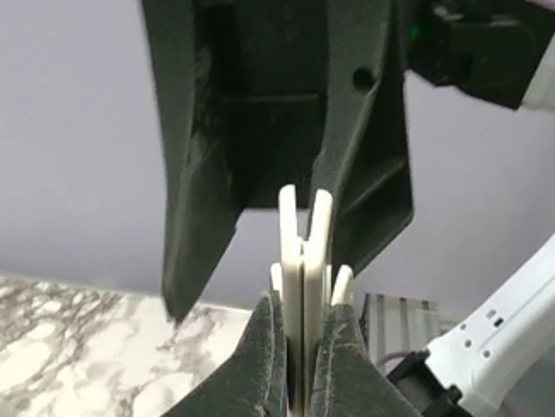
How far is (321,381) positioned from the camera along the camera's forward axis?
0.10 m

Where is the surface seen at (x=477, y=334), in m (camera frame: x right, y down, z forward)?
(0.159, 0.100, 0.517)

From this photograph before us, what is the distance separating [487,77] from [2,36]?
60.3 cm

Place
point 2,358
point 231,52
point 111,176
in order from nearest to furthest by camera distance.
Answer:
point 231,52 → point 2,358 → point 111,176

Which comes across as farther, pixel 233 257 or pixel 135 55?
pixel 233 257

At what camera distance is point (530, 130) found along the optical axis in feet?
2.40

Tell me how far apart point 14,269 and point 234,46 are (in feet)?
2.40

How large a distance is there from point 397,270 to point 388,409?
2.525ft

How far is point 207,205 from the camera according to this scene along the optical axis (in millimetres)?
244

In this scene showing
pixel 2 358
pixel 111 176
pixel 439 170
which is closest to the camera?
pixel 2 358

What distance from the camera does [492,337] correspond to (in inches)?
19.88

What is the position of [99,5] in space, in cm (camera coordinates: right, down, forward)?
(-18.6, -21.4, 73.5)

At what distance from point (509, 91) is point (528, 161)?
0.42 metres

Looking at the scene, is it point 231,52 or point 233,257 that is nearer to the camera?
point 231,52

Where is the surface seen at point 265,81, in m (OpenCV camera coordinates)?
(-0.004, -0.048, 0.260)

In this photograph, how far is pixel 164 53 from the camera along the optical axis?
24.6 cm

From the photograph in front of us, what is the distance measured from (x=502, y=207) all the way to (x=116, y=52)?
47.4 centimetres

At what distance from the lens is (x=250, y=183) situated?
282 millimetres

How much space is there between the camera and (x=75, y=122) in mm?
799

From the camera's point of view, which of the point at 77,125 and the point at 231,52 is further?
the point at 77,125

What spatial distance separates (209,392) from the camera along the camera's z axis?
0.10 m

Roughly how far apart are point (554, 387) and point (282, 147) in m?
0.61

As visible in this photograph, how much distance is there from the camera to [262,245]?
0.83m
